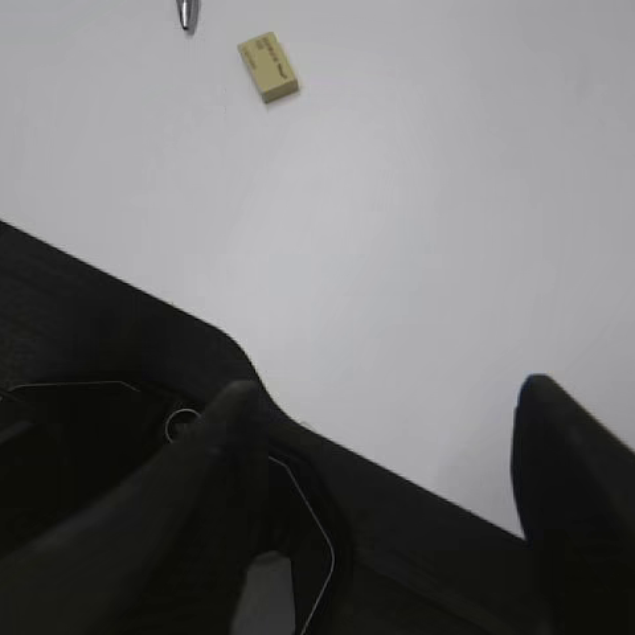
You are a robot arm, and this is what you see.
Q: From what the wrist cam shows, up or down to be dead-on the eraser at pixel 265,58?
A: Up, in the image.
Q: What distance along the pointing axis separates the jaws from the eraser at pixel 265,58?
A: Still 268mm.
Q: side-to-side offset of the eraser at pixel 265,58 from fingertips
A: I'd say 62mm to the left.
